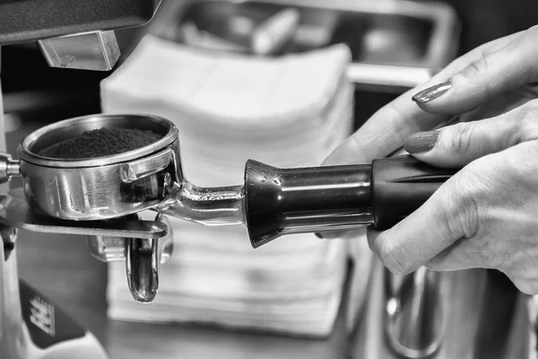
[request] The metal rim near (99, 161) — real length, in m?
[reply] 0.07 meters
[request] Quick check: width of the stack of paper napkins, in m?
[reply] 0.18 meters
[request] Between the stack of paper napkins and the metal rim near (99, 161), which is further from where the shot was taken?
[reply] the stack of paper napkins
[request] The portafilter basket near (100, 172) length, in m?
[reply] 0.07 meters
